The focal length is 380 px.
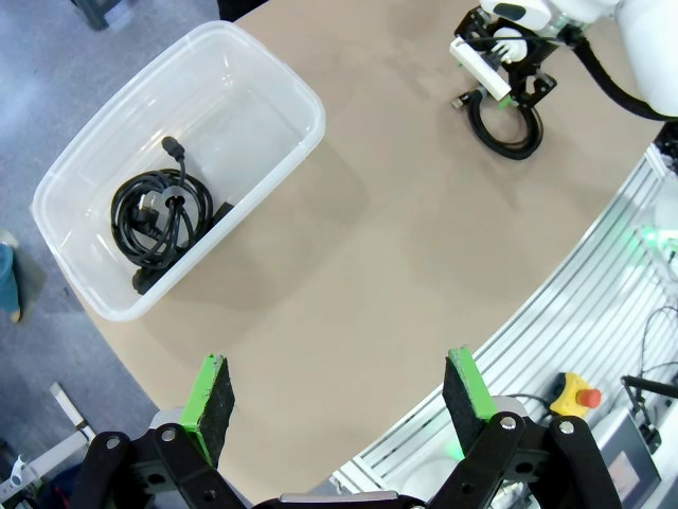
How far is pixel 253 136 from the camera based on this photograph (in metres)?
0.482

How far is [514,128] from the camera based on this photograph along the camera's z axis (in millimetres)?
519

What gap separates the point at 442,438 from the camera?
0.637m

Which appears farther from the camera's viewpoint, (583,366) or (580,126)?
(583,366)

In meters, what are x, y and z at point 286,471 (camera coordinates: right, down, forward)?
(-0.071, 0.288, 0.474)

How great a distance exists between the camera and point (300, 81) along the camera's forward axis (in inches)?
14.86

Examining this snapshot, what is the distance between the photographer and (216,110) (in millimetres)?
478

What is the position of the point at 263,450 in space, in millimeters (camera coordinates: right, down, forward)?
(-102, 255, 473)

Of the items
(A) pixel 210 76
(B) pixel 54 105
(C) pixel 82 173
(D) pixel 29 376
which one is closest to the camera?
(C) pixel 82 173

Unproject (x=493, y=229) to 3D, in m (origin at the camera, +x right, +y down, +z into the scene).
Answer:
(0.217, -0.045, 0.509)

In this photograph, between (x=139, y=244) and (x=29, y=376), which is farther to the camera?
(x=29, y=376)

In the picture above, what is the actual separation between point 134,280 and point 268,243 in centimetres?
17.7

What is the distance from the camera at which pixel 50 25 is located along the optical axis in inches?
52.90

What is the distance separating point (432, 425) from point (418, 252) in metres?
0.344

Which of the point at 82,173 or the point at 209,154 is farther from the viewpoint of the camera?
the point at 209,154

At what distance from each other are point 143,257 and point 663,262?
1031 mm

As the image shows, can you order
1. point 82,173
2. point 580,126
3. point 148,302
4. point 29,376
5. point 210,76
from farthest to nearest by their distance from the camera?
point 29,376, point 580,126, point 210,76, point 82,173, point 148,302

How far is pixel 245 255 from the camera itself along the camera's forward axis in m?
0.483

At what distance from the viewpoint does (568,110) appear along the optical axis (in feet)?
1.739

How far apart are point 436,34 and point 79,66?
1.700 metres

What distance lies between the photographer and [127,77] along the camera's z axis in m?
1.363

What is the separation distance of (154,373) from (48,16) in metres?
2.201

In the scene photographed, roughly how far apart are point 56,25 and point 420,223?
2167mm
